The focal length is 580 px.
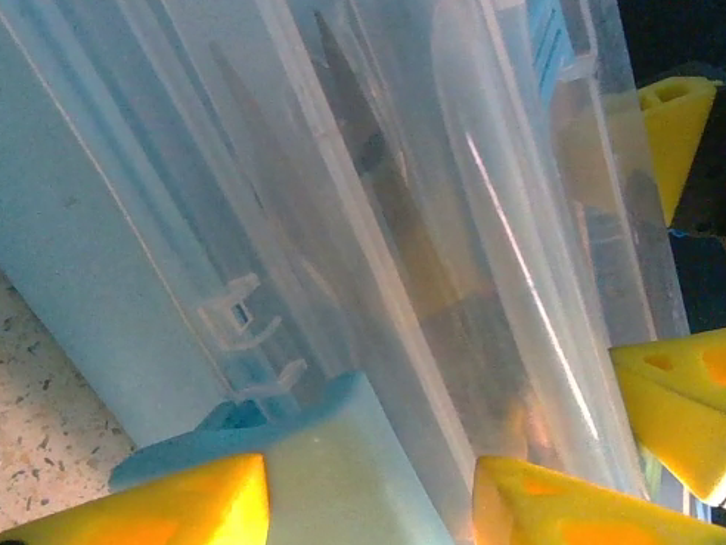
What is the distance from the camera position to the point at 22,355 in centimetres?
14.0

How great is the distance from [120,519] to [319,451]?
0.032 meters

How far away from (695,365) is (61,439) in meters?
0.155

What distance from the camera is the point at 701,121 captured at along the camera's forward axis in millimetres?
196

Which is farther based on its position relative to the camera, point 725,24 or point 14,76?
point 725,24

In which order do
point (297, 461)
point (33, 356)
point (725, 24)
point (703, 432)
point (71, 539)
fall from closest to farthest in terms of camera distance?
point (71, 539) < point (297, 461) < point (703, 432) < point (33, 356) < point (725, 24)

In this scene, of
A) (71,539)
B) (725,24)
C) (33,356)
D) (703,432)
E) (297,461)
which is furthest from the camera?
(725,24)

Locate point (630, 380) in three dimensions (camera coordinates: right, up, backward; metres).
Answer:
(0.062, -0.025, -0.133)

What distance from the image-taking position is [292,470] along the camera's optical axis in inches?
3.62

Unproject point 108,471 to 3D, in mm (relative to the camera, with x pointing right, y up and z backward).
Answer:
(-69, -54, -154)

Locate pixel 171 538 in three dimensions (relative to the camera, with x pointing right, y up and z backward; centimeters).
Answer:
(-2.2, -3.1, -6.6)

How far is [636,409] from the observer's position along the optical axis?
133mm

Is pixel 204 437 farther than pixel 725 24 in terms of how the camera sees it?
No

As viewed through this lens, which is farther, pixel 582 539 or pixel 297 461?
pixel 297 461

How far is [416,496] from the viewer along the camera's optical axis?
0.100 m

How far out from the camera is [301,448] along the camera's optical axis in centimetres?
9.1

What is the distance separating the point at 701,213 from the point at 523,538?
195 millimetres

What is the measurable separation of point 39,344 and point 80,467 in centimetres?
3.4

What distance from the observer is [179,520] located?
0.226ft

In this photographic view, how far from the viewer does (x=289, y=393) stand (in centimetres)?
9.9

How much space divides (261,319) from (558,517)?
56mm

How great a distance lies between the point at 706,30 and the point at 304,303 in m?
0.749

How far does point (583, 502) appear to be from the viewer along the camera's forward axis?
7.2cm
